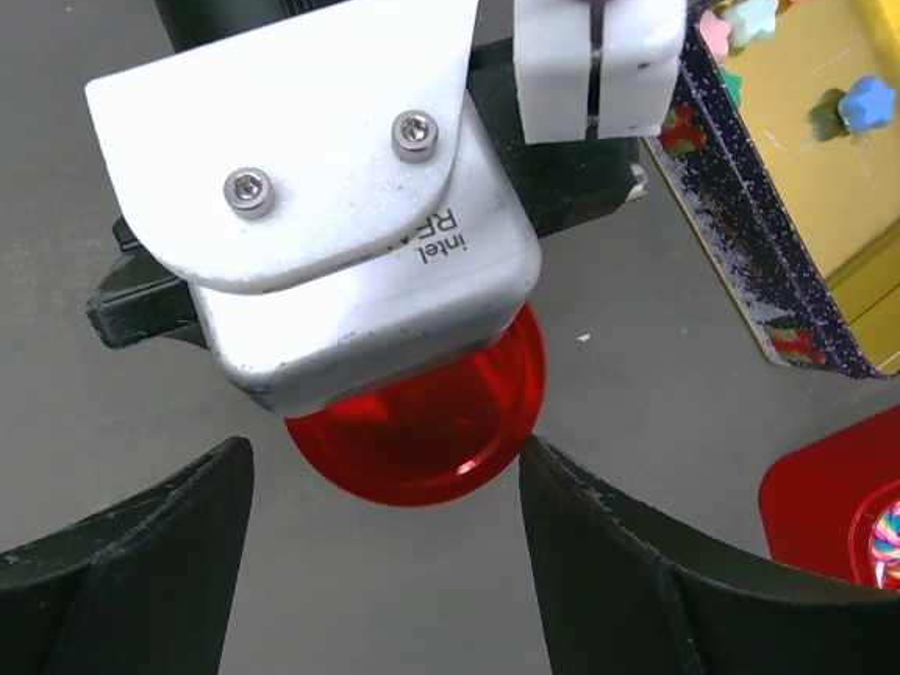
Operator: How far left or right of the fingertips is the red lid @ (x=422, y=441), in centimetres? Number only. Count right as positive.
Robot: 0.9
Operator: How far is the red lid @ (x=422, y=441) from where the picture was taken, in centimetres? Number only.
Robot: 14.5
